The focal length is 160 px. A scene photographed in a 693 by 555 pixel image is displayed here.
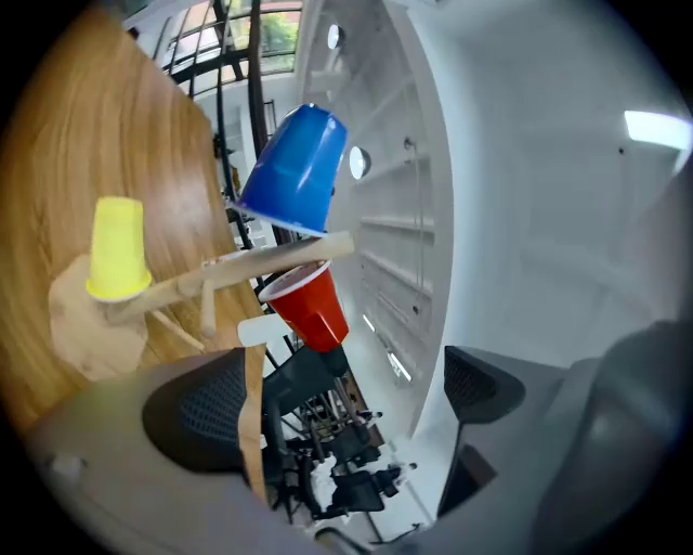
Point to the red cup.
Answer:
(311,309)

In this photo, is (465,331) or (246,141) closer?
(465,331)

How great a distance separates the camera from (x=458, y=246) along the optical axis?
1.168m

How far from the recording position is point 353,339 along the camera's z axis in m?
6.859

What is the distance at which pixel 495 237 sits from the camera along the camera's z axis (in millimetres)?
1328

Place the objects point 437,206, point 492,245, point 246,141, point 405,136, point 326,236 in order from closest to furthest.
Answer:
point 326,236 < point 437,206 < point 492,245 < point 405,136 < point 246,141

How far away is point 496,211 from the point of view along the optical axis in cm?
122.1

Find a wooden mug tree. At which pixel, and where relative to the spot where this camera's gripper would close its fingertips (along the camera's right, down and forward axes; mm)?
(252, 265), offset (-80, -59, 3)

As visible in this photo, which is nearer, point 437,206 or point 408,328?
point 437,206

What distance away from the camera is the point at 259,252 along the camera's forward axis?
0.381 feet

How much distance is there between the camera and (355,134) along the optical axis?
161.92 inches

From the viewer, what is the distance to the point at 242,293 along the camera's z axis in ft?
1.909

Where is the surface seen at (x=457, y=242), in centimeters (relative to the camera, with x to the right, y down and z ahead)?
(86.6, -24.0, 114.8)

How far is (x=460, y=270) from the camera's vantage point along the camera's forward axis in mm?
1273

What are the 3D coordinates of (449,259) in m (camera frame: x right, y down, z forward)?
(0.834, -0.105, 1.217)

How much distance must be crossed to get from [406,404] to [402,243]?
5421 mm

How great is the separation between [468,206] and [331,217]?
5467 millimetres

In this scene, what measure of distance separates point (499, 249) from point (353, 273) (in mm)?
5854

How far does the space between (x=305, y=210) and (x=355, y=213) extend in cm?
645.5
